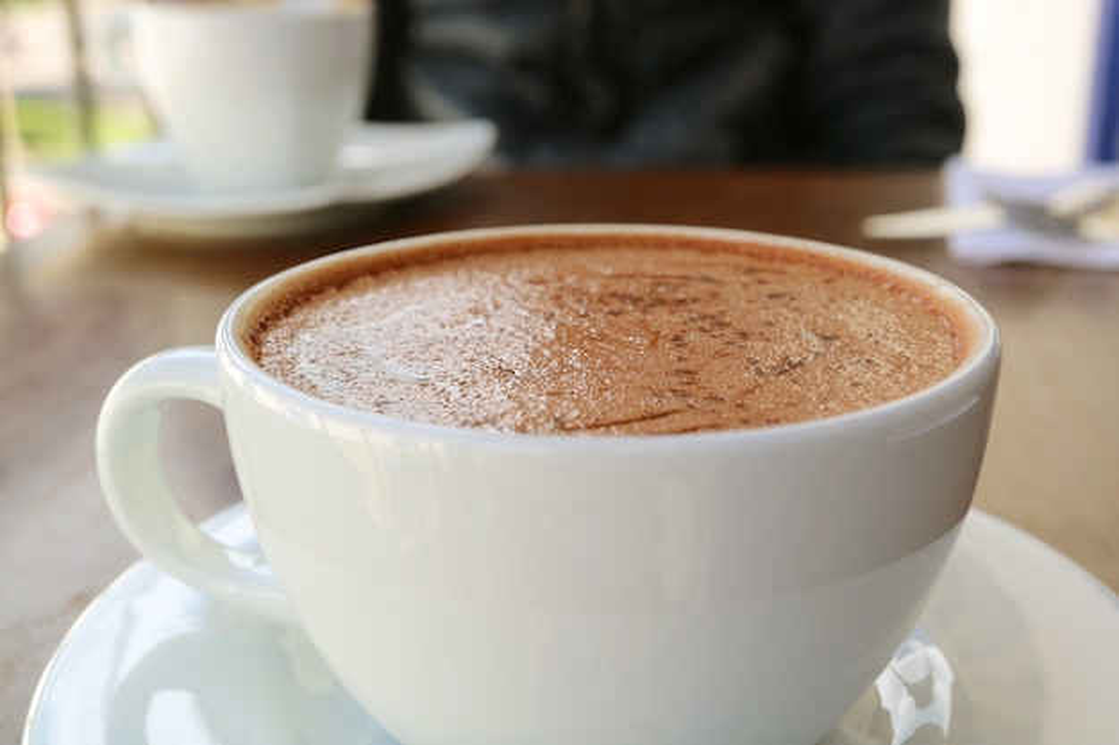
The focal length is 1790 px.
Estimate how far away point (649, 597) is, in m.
0.215
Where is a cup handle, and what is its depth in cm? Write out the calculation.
Pixel: (154, 490)
Endpoints: (129, 372), (233, 604)
Span in pixels = sqrt((233 - 129)^2 + (604 - 372)^2) = 254 px
True span: about 3.7 cm
Depth = focal length * true span / span in pixels = 1790 * 3.7 / 254 = 26.1 cm
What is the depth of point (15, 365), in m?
0.388
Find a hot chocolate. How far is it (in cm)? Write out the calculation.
Pixel: (608, 333)
Endpoints: (249, 333), (962, 338)
Span in pixels = sqrt((962 - 249)^2 + (338 - 333)^2) = 713 px
True span: about 10.2 cm
Depth = focal length * true span / span in pixels = 1790 * 10.2 / 713 = 25.6 cm
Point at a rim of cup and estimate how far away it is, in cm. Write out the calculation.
Pixel: (812, 427)
Endpoints: (217, 336), (1000, 352)
Span in pixels = sqrt((1000 - 217)^2 + (352 - 336)^2) = 783 px
True span: about 10.0 cm
Depth = focal length * true span / span in pixels = 1790 * 10.0 / 783 = 22.9 cm
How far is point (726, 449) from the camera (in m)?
0.209
